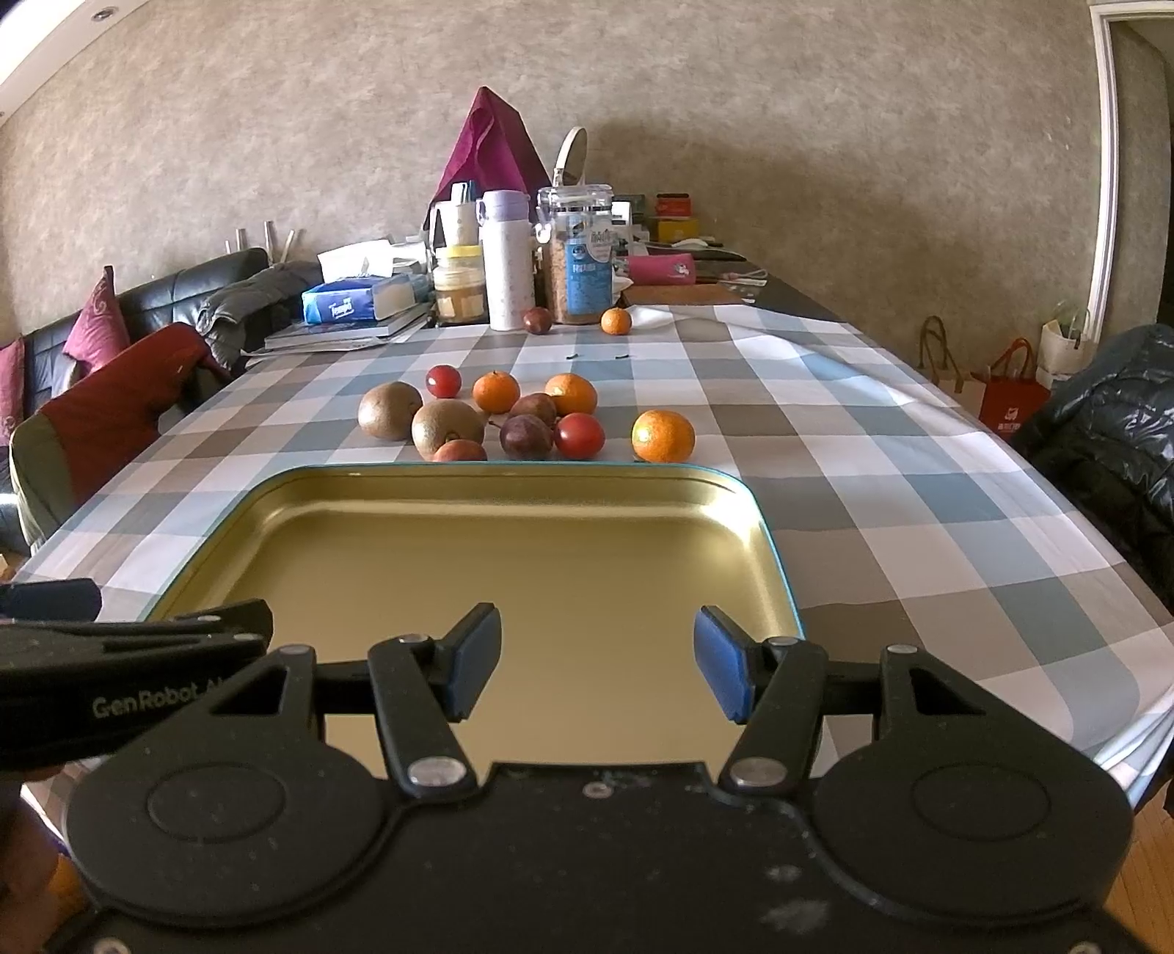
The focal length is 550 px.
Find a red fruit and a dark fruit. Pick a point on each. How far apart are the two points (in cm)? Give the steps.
Red fruit: at (580, 439), depth: about 38.9 cm
Dark fruit: at (527, 439), depth: about 38.2 cm
Difference across the image: about 3.7 cm
Depth difference = 38.9 - 38.2 = 0.7 cm
Distance = sqrt(difference across the image^2 + depth difference^2) = sqrt(3.7^2 + 0.7^2) = 3.8 cm
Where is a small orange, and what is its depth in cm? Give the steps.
Location: (662, 435)
Edges: (632, 436), (694, 436)
Size in pixels = 694 - 632 = 62 px
Physical size: about 4.3 cm
Distance from the camera = focal length * physical size / size in pixels = 550 * 4.3 / 62 = 38.1 cm
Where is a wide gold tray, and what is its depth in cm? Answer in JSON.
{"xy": [596, 564], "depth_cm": 29.8}
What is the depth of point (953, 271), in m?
1.710
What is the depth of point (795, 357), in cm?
59.3
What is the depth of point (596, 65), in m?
1.427
